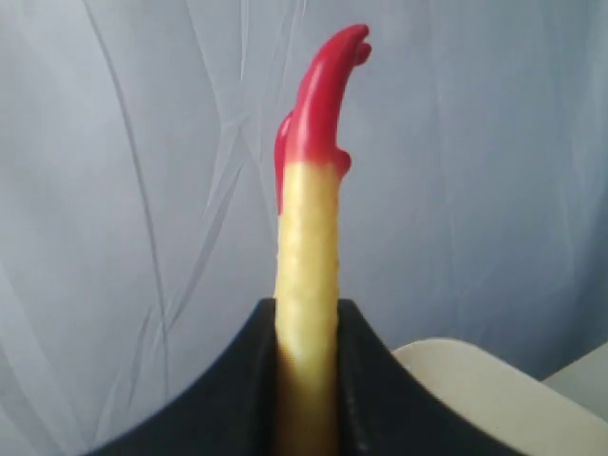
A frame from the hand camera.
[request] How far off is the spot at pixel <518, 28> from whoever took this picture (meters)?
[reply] 0.633 m
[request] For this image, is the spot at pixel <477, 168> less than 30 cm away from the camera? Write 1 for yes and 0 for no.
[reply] 0
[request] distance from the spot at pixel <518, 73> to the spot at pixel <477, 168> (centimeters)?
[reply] 14.0 cm
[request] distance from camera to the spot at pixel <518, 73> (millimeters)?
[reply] 650 mm
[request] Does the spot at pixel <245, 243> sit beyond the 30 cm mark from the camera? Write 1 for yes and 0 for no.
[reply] 1
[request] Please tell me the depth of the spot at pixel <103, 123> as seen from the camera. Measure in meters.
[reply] 0.454 m
